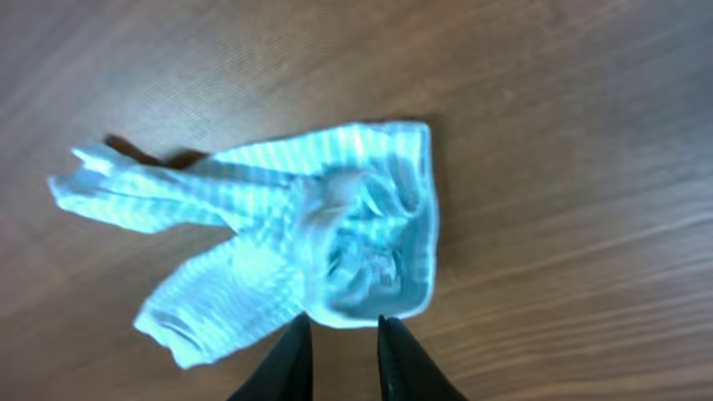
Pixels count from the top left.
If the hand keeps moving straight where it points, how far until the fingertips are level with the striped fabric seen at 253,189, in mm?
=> 144 mm
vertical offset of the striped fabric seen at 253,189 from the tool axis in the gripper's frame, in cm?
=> 2.1 cm down
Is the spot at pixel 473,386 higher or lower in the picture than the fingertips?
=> lower
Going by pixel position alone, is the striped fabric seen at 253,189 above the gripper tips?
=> yes
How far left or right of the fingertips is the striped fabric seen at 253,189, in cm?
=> 6.6 cm to the left
